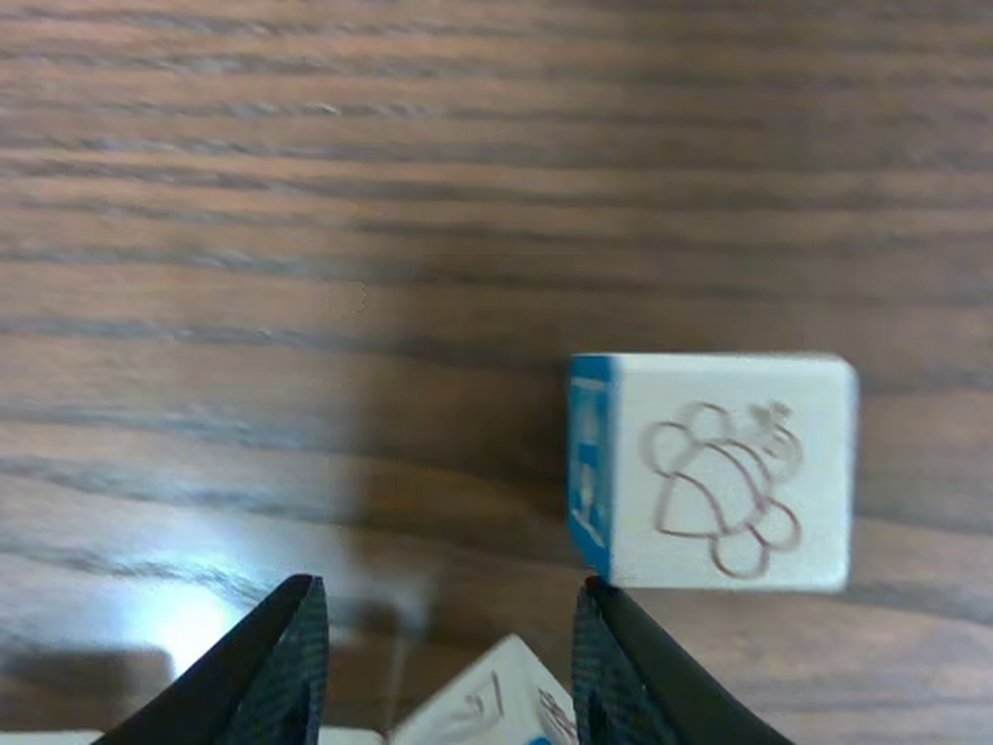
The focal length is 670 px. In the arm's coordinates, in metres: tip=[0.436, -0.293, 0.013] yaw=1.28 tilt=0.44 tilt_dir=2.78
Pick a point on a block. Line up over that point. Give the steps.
Block: at (712, 437)
Spot straight below the gripper: (434, 570)
Gap right in the picture ≈ 0.033 m
Gap up in the picture ≈ 0.027 m
Picture right, in the arm's axes = (cos(yaw), sin(yaw)) = (cos(1.28), sin(1.28)) = (0.287, 0.958)
Picture up, in the arm's axes = (-sin(yaw), cos(yaw)) = (-0.958, 0.287)
Move = gap right × picture right + gap up × picture up = 0.033 × (0.287, 0.958) + 0.027 × (-0.958, 0.287) = (-0.016, 0.039) m
New position = tip + move = (0.436, -0.293) + (-0.016, 0.039) = (0.420, -0.254) m
Length of the move = √((-0.016)² + 0.039²) = 0.042 m
Lined up before moving (within 0.02 m)? 0.042 ≥ 0.02, so no
